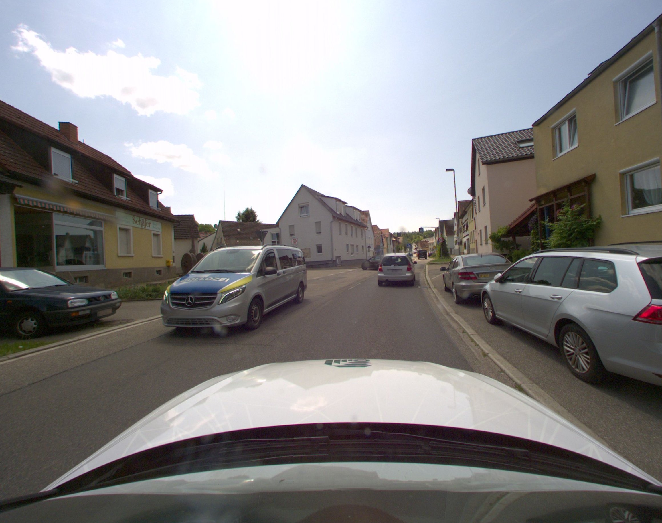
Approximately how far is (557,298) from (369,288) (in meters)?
9.93

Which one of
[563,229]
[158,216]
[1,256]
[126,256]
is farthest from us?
[158,216]

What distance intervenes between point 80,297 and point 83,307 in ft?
0.79

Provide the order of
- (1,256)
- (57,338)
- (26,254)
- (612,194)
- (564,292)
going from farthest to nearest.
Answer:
(26,254) > (1,256) > (612,194) > (57,338) > (564,292)

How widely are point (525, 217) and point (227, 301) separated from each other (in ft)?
48.3

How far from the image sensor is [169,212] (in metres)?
23.3

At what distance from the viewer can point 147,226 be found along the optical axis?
19.7 meters

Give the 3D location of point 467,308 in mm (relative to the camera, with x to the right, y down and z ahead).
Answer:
(3639, 1235, 7261)

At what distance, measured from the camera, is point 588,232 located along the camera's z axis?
8.85 meters

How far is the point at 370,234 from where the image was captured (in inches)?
2180

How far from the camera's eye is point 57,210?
12.8 meters

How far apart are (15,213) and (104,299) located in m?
8.41

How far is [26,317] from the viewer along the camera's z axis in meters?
5.98

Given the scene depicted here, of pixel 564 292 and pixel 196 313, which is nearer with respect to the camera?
pixel 564 292

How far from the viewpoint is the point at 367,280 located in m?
17.0

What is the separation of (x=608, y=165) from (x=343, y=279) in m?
12.9

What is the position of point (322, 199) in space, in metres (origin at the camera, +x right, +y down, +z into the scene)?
(-1.07, -8.66, 38.83)

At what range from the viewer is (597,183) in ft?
28.4

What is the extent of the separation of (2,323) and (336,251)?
31692 millimetres

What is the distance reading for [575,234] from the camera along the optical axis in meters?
9.12

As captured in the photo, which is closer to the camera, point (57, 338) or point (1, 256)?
point (57, 338)

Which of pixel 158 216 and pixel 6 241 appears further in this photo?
pixel 158 216

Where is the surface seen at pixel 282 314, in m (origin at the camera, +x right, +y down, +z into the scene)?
(-1.28, 1.38, 7.48)
